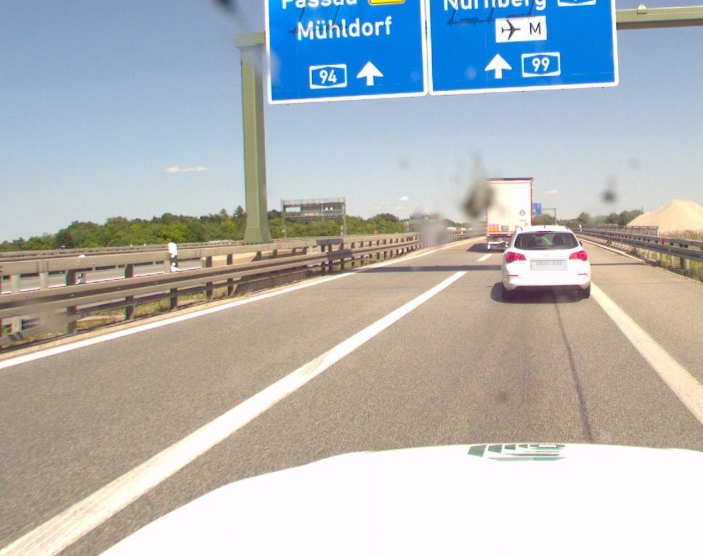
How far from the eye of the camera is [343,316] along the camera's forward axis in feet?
35.3

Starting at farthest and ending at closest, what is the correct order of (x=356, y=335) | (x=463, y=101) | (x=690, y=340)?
1. (x=463, y=101)
2. (x=356, y=335)
3. (x=690, y=340)

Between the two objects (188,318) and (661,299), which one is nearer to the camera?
(661,299)

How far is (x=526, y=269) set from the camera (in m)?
10.3

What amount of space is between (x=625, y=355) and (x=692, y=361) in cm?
80

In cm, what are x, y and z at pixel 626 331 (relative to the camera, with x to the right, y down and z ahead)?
(368, 76, 753)

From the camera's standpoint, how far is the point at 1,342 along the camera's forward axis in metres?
9.76

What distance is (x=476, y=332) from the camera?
8.28m

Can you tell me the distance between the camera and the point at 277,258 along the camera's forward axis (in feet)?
56.2

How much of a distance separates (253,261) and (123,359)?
7.79 meters

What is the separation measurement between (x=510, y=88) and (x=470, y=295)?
6500mm

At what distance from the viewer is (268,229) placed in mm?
19010

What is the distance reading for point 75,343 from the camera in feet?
31.3

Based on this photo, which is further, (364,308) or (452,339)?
(364,308)

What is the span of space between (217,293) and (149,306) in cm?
139

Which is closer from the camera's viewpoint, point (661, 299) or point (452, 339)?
point (452, 339)

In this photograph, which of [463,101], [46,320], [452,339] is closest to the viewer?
[452,339]

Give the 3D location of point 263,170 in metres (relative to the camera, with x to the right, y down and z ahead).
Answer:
(-2.40, -3.16, 18.55)

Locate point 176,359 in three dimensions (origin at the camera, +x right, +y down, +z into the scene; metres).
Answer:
(-1.91, 0.90, 7.87)

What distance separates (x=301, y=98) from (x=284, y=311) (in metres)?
8.12

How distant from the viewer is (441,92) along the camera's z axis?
16.3 metres

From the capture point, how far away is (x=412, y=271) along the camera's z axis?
66.4ft

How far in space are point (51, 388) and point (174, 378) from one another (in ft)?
3.44
